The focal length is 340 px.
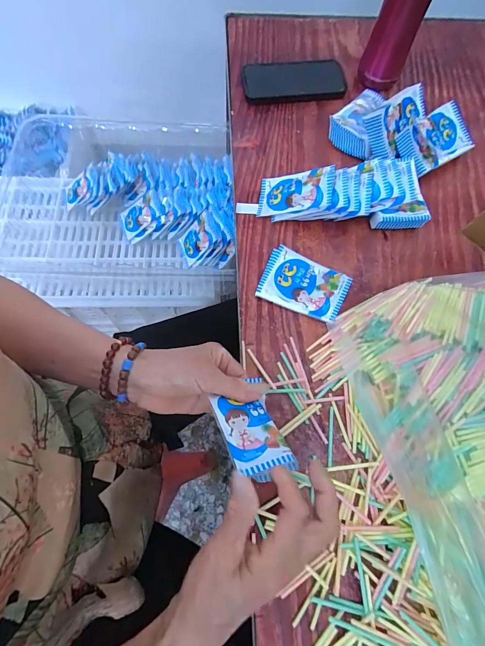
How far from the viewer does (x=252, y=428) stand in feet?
0.948

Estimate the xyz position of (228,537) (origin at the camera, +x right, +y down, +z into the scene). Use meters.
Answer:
(-0.010, 0.150, 0.240)

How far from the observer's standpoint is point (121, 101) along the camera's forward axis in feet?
3.493

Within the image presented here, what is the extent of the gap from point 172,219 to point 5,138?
2.390 ft

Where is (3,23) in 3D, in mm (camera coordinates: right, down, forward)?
(-643, -806, 913)

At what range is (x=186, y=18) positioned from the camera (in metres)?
0.747

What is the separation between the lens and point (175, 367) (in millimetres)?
316

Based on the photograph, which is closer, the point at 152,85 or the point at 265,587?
the point at 265,587

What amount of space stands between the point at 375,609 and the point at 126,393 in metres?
0.306

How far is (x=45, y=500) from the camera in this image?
269mm

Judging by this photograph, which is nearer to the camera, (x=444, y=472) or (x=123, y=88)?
(x=444, y=472)

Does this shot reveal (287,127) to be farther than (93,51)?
No

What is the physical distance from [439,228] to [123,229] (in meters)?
0.567

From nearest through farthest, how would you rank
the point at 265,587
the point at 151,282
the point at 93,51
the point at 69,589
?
the point at 265,587 → the point at 69,589 → the point at 151,282 → the point at 93,51

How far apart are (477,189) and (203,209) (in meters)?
0.455

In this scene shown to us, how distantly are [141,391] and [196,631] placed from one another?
175 millimetres

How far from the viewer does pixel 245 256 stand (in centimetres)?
45.6

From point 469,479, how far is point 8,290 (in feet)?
1.569

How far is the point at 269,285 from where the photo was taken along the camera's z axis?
43.4 centimetres

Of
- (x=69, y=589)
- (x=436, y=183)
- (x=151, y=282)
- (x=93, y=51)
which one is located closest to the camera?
(x=69, y=589)

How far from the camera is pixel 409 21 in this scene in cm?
48.4

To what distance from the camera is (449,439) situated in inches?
13.46

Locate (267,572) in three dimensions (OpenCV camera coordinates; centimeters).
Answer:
(1.6, 16.5, 22.7)
